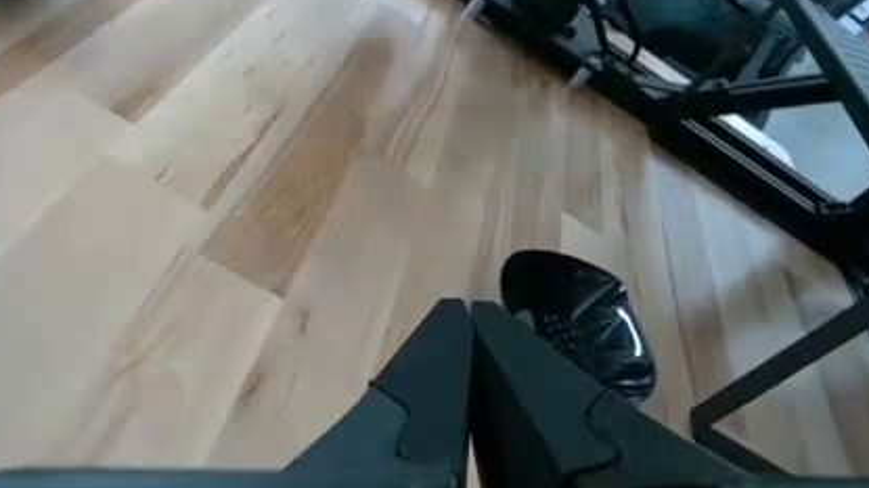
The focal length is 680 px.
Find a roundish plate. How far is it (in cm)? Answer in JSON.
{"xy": [581, 308], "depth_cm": 35.0}
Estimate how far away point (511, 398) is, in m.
0.076
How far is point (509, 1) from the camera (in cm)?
56.3
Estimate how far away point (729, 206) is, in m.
0.584
